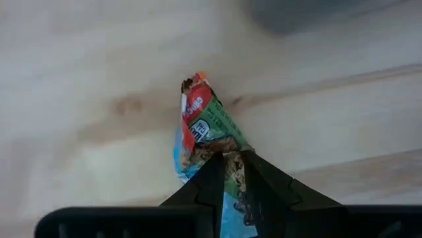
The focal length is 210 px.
The sideways and vertical offset from the gripper's axis to the granola bar near (x=204, y=129) is 14 mm to the left and 18 mm up.
The wrapper near (x=231, y=165) is located 11 mm from the end effector's fingertips.
